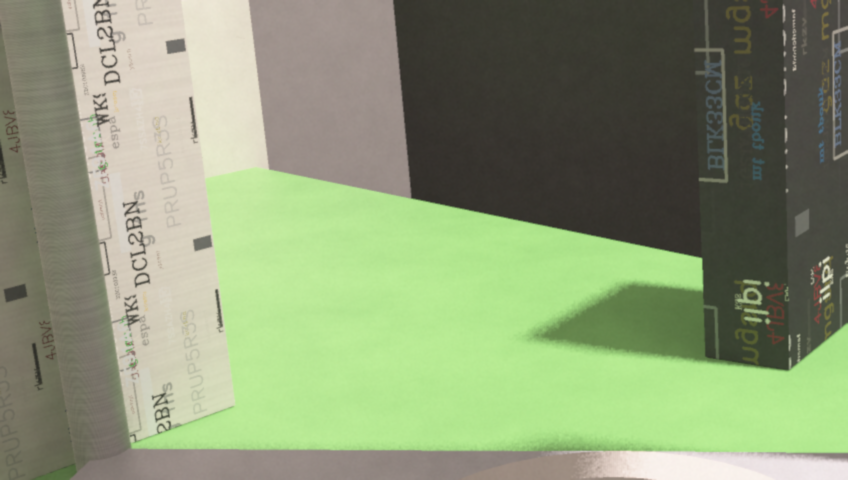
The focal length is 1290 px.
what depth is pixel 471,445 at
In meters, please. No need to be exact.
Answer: 0.50 metres.
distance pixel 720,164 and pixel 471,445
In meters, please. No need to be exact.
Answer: 0.16 metres.
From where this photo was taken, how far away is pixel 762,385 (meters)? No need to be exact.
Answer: 0.53 metres.
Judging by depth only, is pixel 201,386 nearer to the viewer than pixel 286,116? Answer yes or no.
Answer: Yes.
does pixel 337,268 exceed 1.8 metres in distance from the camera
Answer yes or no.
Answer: No.
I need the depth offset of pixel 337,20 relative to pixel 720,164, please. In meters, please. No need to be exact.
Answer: 3.21 metres.
